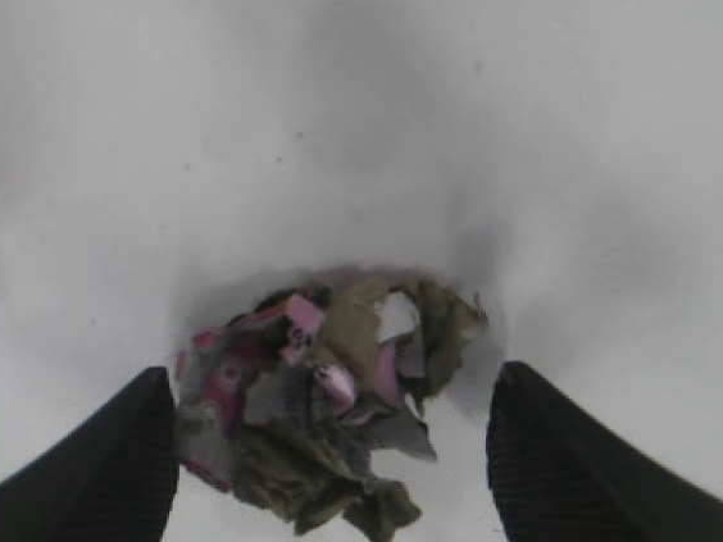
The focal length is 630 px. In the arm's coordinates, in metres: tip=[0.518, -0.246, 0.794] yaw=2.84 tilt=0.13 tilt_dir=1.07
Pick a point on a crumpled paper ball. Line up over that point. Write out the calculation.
Crumpled paper ball: at (321, 404)
Going straight down, the gripper lands at: (329, 383)
Offset right in the picture ≈ -0.001 m
Offset up in the picture ≈ 0.007 m (measured in the arm's xy plane; from this camera angle, the point appears below the landing spot)
Picture right, in the arm's axes = (cos(yaw), sin(yaw)) = (cos(2.84), sin(2.84)) = (-0.955, 0.297)
Picture up, in the arm's axes = (-sin(yaw), cos(yaw)) = (-0.297, -0.955)
Move = offset right · picture right + offset up · picture up = -0.001 · (-0.955, 0.297) + 0.007 · (-0.297, -0.955) = (-0.001, -0.007) m
Goal = tip + move = (0.518, -0.246) + (-0.001, -0.007) = (0.517, -0.253) m
Length of the move = √((-0.001)² + (-0.007)²) = 0.007 m
Already lined up (within 0.02 m)? 0.007 < 0.02, so yes
